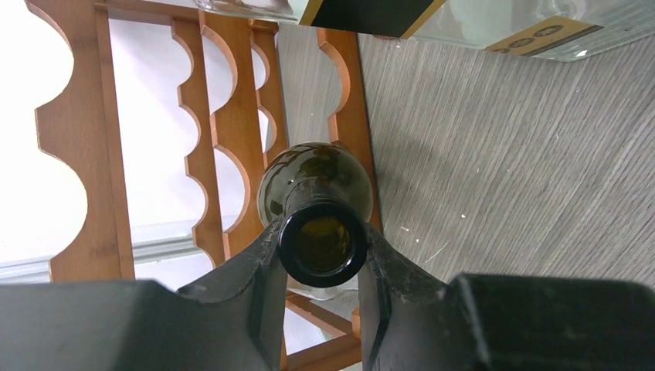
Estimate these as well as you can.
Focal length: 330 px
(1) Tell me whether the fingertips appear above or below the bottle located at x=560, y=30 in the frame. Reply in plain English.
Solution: In the frame, the fingertips are below the bottle located at x=560, y=30.
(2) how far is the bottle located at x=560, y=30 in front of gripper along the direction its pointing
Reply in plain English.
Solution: Looks like 1.9 in.
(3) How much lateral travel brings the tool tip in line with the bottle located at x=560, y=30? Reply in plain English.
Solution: Looks like 3.7 in right.
